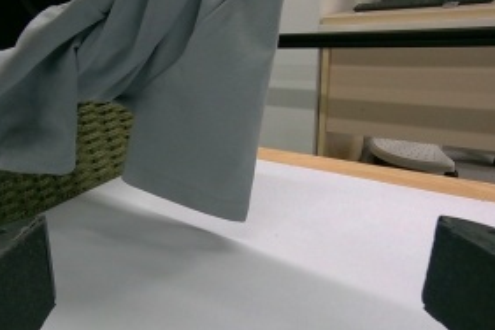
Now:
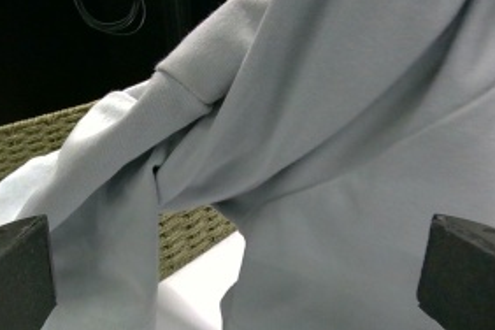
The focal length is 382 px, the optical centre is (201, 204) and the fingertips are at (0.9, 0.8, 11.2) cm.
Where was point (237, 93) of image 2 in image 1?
[117, 6]
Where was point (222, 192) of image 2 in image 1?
[115, 74]
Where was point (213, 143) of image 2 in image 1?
[105, 36]
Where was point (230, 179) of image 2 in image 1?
[119, 65]
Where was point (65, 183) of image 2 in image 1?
[20, 57]
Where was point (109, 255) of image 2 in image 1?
[46, 110]
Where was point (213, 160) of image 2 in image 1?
[107, 49]
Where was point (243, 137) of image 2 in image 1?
[123, 35]
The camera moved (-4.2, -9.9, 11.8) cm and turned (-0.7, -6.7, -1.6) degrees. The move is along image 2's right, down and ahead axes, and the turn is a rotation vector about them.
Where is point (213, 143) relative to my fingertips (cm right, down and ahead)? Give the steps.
Same point in image 1: (105, 36)
Lens distortion: small
With the camera's turn undone = (105, 36) rotated by (0.7, 6.7, 1.6) degrees = (156, 32)
Shift in y = 32 − 143 = -111 px
Pixels from centre = 32 − 204 = -172 px
Depth = (focal length × move down − pixels from centre × move ahead) / shift = (382 × (-9.9) − (-172) × 11.8) / (-111) = (-3781.8 − (-2029.6)) / (-111) = -1752.2 / (-111) = 15.8 cm
Right of the camera = (x − centre x) × depth / focal length = (213 − 201) × 15.8 / 382 = 0.5 cm
Down from the camera = (y − centre y) × depth / focal length = (143 − 204) × 15.8 / 382 = -2.5 cm
Offset = (right, down, depth) − fingertips = (0.5, -2.5, 15.8) − (0.9, 0.8, 11.2) = (-0.4, -3.3, 4.6) cm
Would the fingertips close on that exact spot? no
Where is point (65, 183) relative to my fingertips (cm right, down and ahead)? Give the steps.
Same point in image 1: (20, 57)
Lens distortion: small
With the camera's turn undone = (20, 57) rotated by (0.7, 6.7, 1.6) degrees = (75, 54)
Shift in y = 54 − 183 = -129 px
Pixels from centre = 54 − 204 = -150 px
Depth = (focal length × move down − pixels from centre × move ahead) / shift = (382 × (-9.9) − (-150) × 11.8) / (-129) = (-3781.8 − (-1770)) / (-129) = -2011.8 / (-129) = 15.6 cm
Right of the camera = (x − centre x) × depth / focal length = (65 − 201) × 15.6 / 382 = -5.6 cm
Down from the camera = (y − centre y) × depth / focal length = (183 − 204) × 15.6 / 382 = -0.9 cm
Offset = (right, down, depth) − fingertips = (-5.6, -0.9, 15.6) − (0.9, 0.8, 11.2) = (-6.5, -1.7, 4.4) cm
Would the fingertips close on that exact spot? no
